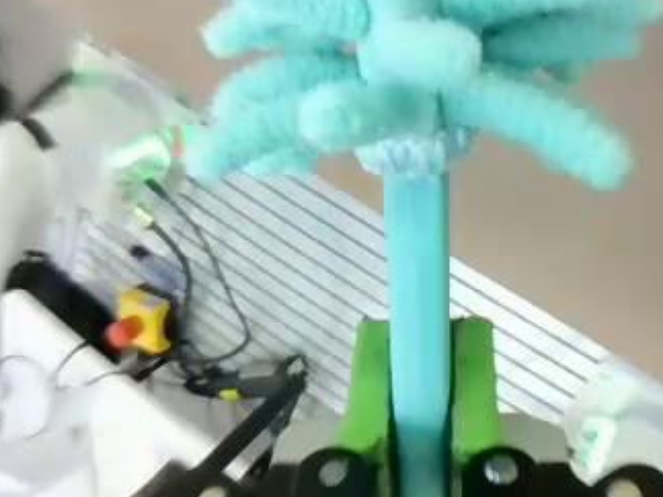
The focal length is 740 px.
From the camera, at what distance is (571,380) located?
0.843m

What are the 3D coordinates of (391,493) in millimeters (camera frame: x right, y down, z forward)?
(9, 42, 122)

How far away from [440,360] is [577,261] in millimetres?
550

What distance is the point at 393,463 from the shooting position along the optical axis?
123 millimetres

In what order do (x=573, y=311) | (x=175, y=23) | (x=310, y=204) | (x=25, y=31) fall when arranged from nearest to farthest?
(x=573, y=311), (x=175, y=23), (x=310, y=204), (x=25, y=31)

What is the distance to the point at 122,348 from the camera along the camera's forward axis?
1.127 m

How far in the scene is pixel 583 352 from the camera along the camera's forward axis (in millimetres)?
819

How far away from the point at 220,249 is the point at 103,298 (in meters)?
0.305

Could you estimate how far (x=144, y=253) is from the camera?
1101 millimetres

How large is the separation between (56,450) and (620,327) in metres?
0.945

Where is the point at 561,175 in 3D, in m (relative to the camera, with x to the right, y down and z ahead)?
(0.194, -0.060, 0.605)

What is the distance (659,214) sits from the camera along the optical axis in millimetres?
574

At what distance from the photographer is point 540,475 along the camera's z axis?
0.105 metres

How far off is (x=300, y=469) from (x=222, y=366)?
1.028 m

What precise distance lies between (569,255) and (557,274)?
0.022 metres

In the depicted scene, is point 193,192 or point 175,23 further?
point 193,192

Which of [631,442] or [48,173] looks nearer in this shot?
[631,442]

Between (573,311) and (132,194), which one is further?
(132,194)

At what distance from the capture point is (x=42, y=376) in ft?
3.865

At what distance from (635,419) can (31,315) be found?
36.18 inches

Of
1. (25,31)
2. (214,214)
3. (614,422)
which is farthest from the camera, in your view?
(25,31)

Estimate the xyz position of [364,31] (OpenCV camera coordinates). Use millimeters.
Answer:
(4, -29, 96)

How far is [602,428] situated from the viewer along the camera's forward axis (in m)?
0.815
